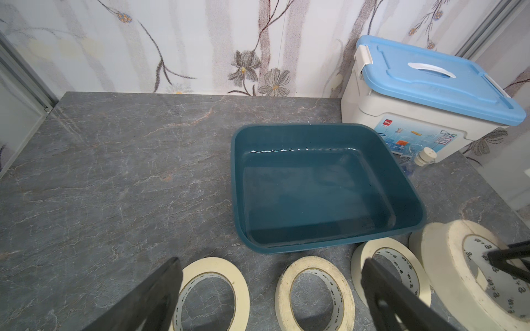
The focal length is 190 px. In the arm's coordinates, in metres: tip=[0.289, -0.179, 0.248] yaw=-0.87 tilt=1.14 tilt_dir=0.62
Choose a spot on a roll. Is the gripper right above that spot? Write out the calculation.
Roll: pixel (313, 264)
Where the gripper would land: (245, 298)
Offset right in the image ≈ 0.104 m
Offset up in the image ≈ 0.042 m
Image right, in the arm's axes = (cos(yaw), sin(yaw)) = (cos(-0.87), sin(-0.87)) = (0.645, -0.764)
Image up, in the arm's axes = (-sin(yaw), cos(yaw)) = (0.764, 0.645)
Move = offset right * image right + offset up * image up = 0.104 * (0.645, -0.764) + 0.042 * (0.764, 0.645) = (0.099, -0.052) m
Target = tip + move = (0.289, -0.179) + (0.099, -0.052) = (0.388, -0.231) m
Length of the move = sqrt(0.099^2 + (-0.052)^2) = 0.112 m
Lined up (within 0.02 m)? 0.112 >= 0.02, so no
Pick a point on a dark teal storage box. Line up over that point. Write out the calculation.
Dark teal storage box: pixel (323, 190)
Where the gripper would land: (245, 298)
Offset right in the image ≈ 0.157 m
Offset up in the image ≈ 0.187 m
Image right, in the arm's axes = (cos(yaw), sin(yaw)) = (cos(-0.87), sin(-0.87)) = (0.645, -0.764)
Image up, in the arm's axes = (-sin(yaw), cos(yaw)) = (0.764, 0.645)
Move = offset right * image right + offset up * image up = 0.157 * (0.645, -0.764) + 0.187 * (0.764, 0.645) = (0.244, 0.001) m
Target = tip + move = (0.289, -0.179) + (0.244, 0.001) = (0.533, -0.178) m
Length of the move = sqrt(0.244^2 + 0.001^2) = 0.244 m
Lined up before moving (within 0.02 m)? 0.244 >= 0.02, so no
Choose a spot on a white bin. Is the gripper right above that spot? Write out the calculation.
White bin: pixel (424, 95)
Where the gripper would land: (245, 298)
Offset right in the image ≈ 0.317 m
Offset up in the image ≈ 0.302 m
Image right, in the arm's axes = (cos(yaw), sin(yaw)) = (cos(-0.87), sin(-0.87)) = (0.645, -0.764)
Image up, in the arm's axes = (-sin(yaw), cos(yaw)) = (0.764, 0.645)
Move = offset right * image right + offset up * image up = 0.317 * (0.645, -0.764) + 0.302 * (0.764, 0.645) = (0.435, -0.047) m
Target = tip + move = (0.289, -0.179) + (0.435, -0.047) = (0.724, -0.226) m
Length of the move = sqrt(0.435^2 + (-0.047)^2) = 0.438 m
Lined up (within 0.02 m)? 0.438 >= 0.02, so no
